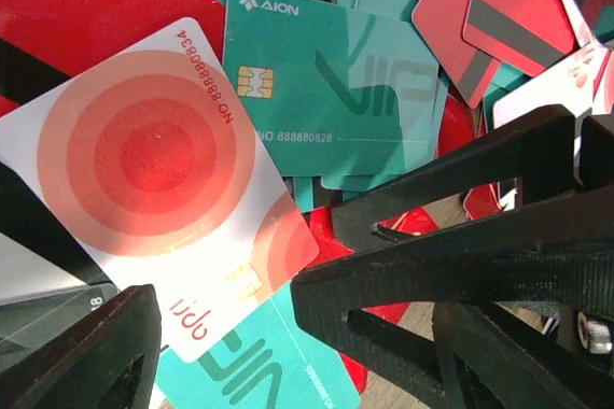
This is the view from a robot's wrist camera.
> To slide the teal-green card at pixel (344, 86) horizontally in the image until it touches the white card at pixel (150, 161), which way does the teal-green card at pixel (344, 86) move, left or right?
left
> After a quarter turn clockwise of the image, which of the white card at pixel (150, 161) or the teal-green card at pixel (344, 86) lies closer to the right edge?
the teal-green card
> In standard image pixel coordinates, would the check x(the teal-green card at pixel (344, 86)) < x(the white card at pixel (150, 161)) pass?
no
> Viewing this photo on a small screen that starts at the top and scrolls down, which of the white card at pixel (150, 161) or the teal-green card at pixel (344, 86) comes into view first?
the teal-green card
